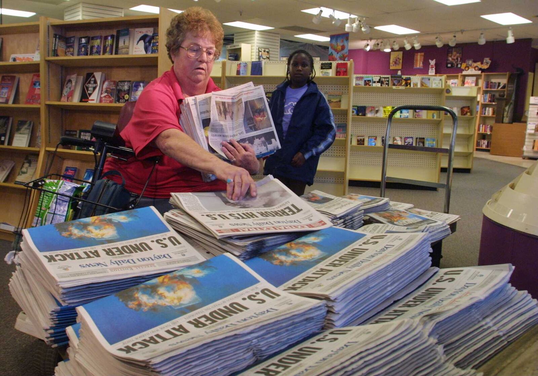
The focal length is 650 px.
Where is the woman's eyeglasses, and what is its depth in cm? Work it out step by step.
Position in the image: (199, 50)
Edge pixels: (180, 47), (219, 55)
Size in the image = √((219 − 180)² + (55 − 47)²) = 40 px
Physical size ≈ 12.2 cm
Depth = focal length × physical size / size in the image = 650 × 12.2 / 40 = 198.2 cm
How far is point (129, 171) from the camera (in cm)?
197.1
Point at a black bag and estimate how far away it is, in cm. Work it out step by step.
Position in the image: (105, 197)
Edge pixels: (76, 218), (125, 183)
Size in the image = √((125 − 76)² + (218 − 183)²) = 60 px
Physical size ≈ 16.8 cm
Depth = focal length × physical size / size in the image = 650 × 16.8 / 60 = 182.0 cm
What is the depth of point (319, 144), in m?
3.525
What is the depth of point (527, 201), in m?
1.789
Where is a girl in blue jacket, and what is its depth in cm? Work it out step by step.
Position in the image: (299, 125)
Edge pixels: (296, 194), (303, 50)
Size in the image = √((303 − 296)² + (194 − 50)²) = 144 px
Physical size ≈ 78.6 cm
Depth = focal length × physical size / size in the image = 650 × 78.6 / 144 = 354.8 cm
